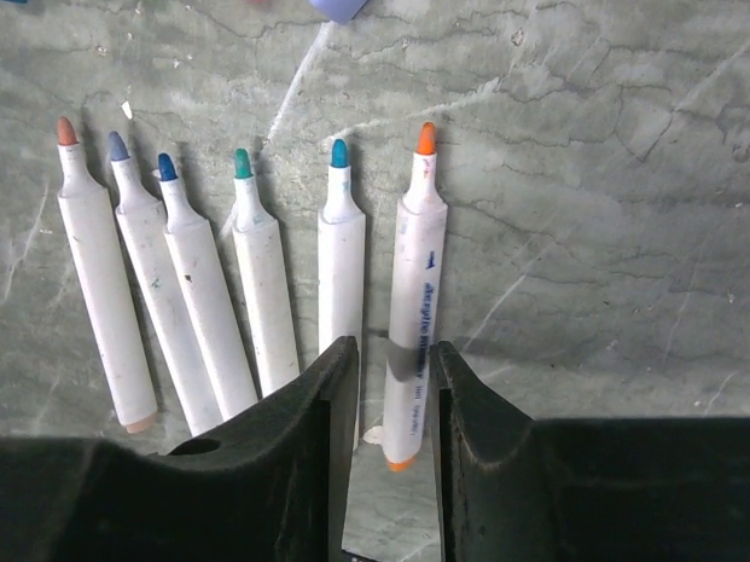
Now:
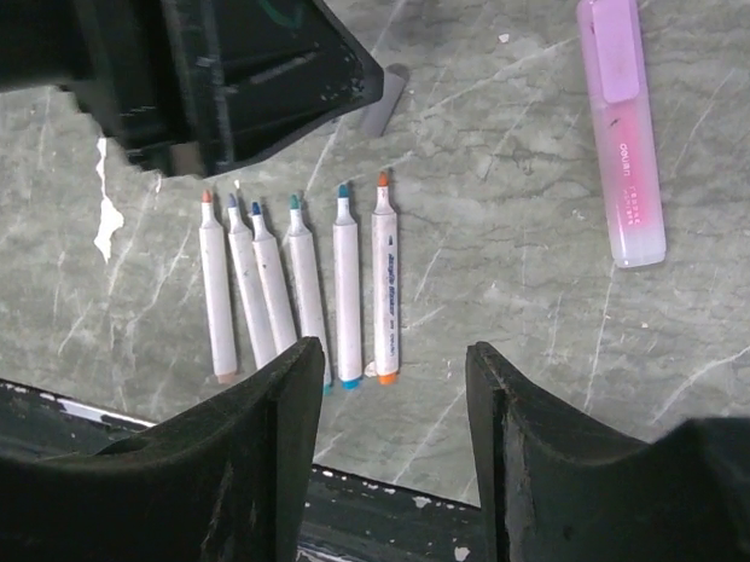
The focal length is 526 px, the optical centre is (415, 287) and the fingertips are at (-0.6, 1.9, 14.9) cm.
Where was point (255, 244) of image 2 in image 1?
[169, 237]
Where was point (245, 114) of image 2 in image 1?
out of view
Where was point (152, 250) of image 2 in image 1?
out of view
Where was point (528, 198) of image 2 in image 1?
[724, 207]
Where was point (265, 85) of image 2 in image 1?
out of view
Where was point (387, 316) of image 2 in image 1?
[410, 379]
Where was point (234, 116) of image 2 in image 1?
out of view
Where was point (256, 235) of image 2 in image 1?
[170, 219]
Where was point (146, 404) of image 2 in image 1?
[25, 429]
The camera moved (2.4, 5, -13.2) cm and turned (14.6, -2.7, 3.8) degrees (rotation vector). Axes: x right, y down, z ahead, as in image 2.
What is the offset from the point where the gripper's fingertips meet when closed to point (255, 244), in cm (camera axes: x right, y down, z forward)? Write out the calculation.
Match in image 1: (169, 237)
Lens distortion: small
Corrected for the turn = (169, 237) rotated by (-14.6, 2.7, -3.8) degrees = (198, 387)
Shift in y = 387 - 244 = 143 px
Pixels from centre = 387 - 287 = 100 px
Depth = (focal length * move down - pixels from centre * move ahead) / shift = (526 * 5 - 100 * (-13.2)) / 143 = (2630 - (-1320)) / 143 = 3950 / 143 = 27.6 cm
Right of the camera = (x - centre x) * depth / focal length = (255 - 415) * 27.6 / 526 = -8.4 cm
Down from the camera = (y - centre y) * depth / focal length = (244 - 287) * 27.6 / 526 = -2.3 cm
Offset = (right, down, depth) - fingertips = (-8.4, -2.3, 27.6) - (-0.6, 1.9, 14.9) = (-7.8, -4.2, 12.7) cm
Would the fingertips close on that exact spot? no
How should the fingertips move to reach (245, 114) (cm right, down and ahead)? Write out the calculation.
Match in image 1: out of view, so can't triangulate
Depth ~ 16.7 cm
Right of the camera = (x - centre x) * depth / focal length = (245 - 415) * 16.7 / 526 = -5.4 cm
Down from the camera = (y - centre y) * depth / focal length = (114 - 287) * 16.7 / 526 = -5.5 cm
Offset = (right, down, depth) - fingertips = (-5.4, -5.5, 16.7) - (-0.6, 1.9, 14.9) = (-4.8, -7.4, 1.8) cm
Would the fingertips close on that exact spot? no
